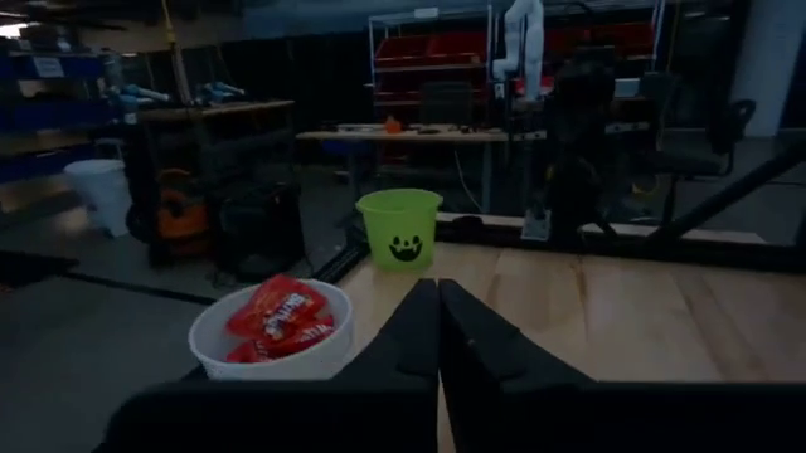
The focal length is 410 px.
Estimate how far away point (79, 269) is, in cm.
277.7
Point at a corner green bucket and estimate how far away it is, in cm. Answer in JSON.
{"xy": [407, 253], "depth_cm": 70.5}
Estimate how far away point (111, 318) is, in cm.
217.3
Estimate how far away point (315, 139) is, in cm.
328.1
